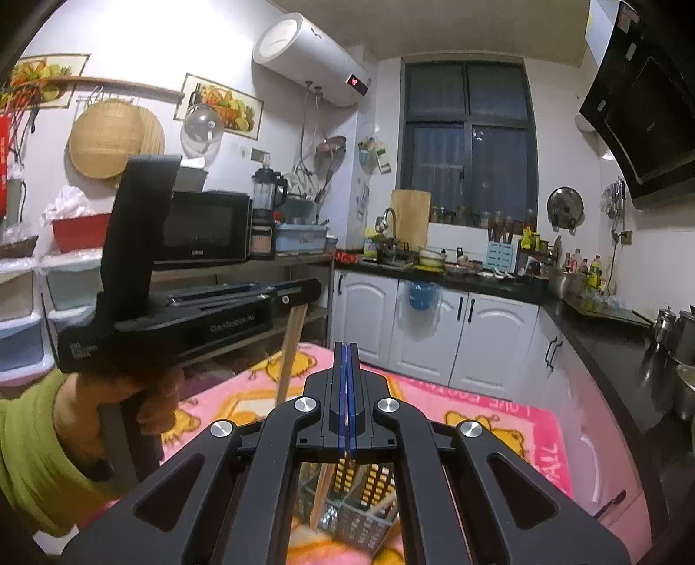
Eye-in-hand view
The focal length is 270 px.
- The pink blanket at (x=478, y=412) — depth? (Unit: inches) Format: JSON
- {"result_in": 20.6}
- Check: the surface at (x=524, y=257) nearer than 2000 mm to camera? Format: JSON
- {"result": true}
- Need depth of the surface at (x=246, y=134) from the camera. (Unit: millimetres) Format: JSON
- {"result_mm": 1322}
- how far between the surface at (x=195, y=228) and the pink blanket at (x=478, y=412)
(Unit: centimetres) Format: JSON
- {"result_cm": 103.8}
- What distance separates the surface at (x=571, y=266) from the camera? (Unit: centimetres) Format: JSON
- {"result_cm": 109.1}
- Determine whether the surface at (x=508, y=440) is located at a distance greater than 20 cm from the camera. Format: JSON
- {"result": true}
